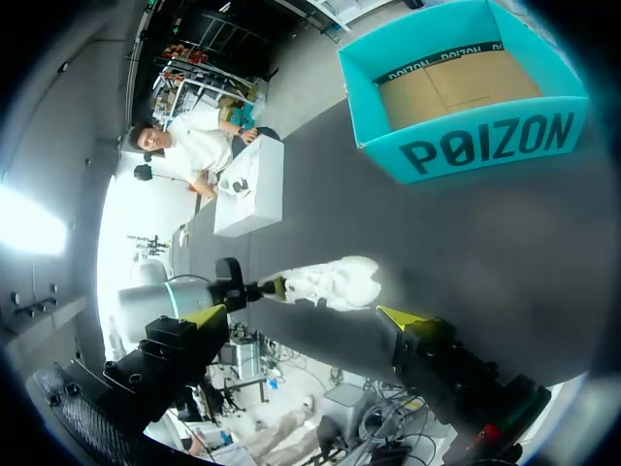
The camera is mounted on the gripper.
Operator: How much distance separates the camera from point (349, 291)?
A) 52.1 centimetres
B) 35.6 centimetres
Robot: B)
Operator: Measure point (327, 86) to the shoe seen at (335, 283), straight line.
A) 37.2 centimetres
B) 213.6 centimetres
C) 119.3 centimetres
D) 66.6 centimetres
Robot: B)
Operator: In this image, is the shoe seen at (335, 283) over 70 centimetres away from the camera?
A) No
B) Yes
Robot: A)
Operator: How far does the camera sit from point (362, 264)?
A) 74.4 centimetres
B) 36.3 centimetres
C) 52.0 centimetres
D) 106.4 centimetres
Robot: B)
Operator: How much distance separates the camera from point (214, 342)?
A) 13.6 centimetres
B) 9.2 centimetres
C) 6.2 centimetres
Robot: B)
Operator: Could you work out the distance between point (437, 308) and point (214, 342)?
A) 53.9 centimetres
B) 34.0 centimetres
Robot: B)
Operator: From the camera's viewpoint, is point (437, 308) closer in than point (327, 86)?
A) No
B) Yes
Robot: B)
